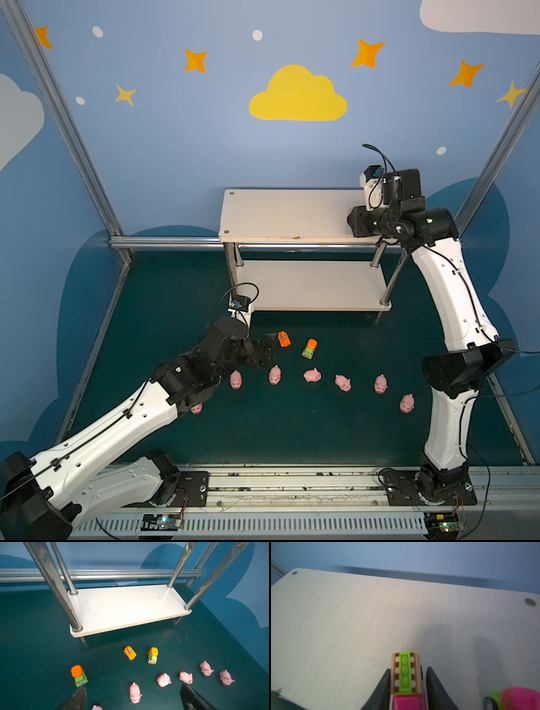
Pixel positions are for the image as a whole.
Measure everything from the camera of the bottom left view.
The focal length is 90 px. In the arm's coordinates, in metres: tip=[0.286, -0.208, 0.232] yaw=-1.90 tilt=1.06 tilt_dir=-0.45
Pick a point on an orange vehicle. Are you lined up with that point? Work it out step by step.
Orange vehicle: pixel (130, 653)
Spot straight below the gripper: (116, 697)
Gap right in the image ≈ 0.033 m
Gap up in the image ≈ 0.117 m
Image right, in the arm's axes = (cos(yaw), sin(yaw)) = (cos(-1.90), sin(-1.90)) = (-0.323, -0.946)
Image up, in the arm's axes = (-sin(yaw), cos(yaw)) = (0.946, -0.323)
Move = gap right × image right + gap up × image up = 0.033 × (-0.323, -0.946) + 0.117 × (0.946, -0.323) = (0.100, -0.069) m
Goal = tip + move = (0.286, -0.208) + (0.100, -0.069) = (0.386, -0.277) m
Length of the move = √(0.100² + (-0.069)²) = 0.121 m
Lined up (within 0.02 m)? 0.121 ≥ 0.02, so no
